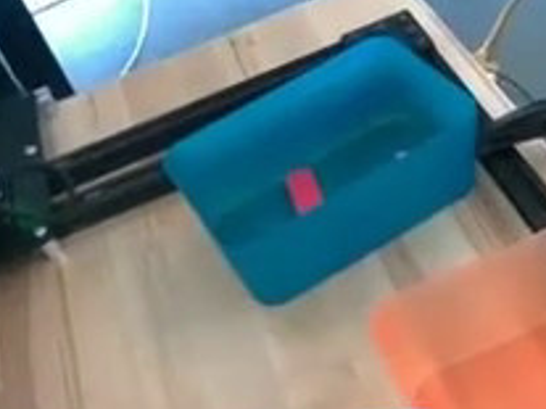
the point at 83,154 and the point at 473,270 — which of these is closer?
the point at 473,270

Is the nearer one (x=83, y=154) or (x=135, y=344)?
(x=135, y=344)

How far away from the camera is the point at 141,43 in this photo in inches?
102.86

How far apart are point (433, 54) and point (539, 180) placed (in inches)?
6.70

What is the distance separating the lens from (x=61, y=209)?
67.6 cm

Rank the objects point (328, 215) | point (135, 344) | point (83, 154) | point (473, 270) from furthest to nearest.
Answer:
point (83, 154), point (135, 344), point (328, 215), point (473, 270)

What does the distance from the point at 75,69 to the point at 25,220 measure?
2.034 m

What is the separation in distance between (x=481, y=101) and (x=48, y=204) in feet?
1.082

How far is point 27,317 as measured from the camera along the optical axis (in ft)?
2.036

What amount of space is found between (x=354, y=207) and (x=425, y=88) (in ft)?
0.368

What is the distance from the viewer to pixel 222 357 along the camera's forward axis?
0.540 metres

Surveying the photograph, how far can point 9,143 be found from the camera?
71.7 centimetres

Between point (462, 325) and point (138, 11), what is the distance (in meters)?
2.436

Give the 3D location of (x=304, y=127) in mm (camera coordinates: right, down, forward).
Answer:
(24, -54, 629)

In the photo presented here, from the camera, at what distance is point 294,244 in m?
0.533

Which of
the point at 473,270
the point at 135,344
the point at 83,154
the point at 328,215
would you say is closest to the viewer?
the point at 473,270

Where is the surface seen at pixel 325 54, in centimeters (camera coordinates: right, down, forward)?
(4.6, -12.4, 73.7)

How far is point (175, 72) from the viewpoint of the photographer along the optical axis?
2.585 feet

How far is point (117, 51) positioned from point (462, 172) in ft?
7.138

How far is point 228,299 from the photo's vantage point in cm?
57.6

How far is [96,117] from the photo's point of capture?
2.524ft

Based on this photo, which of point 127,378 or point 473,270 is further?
point 127,378

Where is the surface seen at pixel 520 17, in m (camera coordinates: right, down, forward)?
(0.636, -0.473, 2.217)
